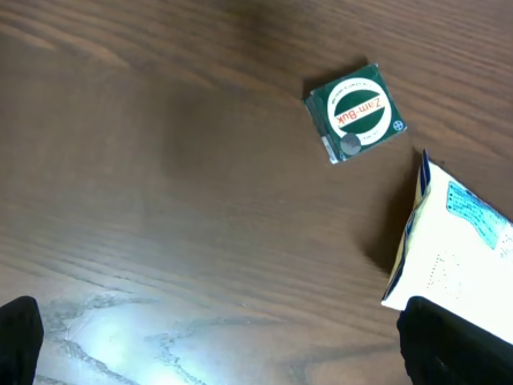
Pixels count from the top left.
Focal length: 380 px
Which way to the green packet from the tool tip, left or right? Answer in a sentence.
To reach the green packet, the hand has to go right.
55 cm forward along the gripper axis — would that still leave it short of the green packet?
No.
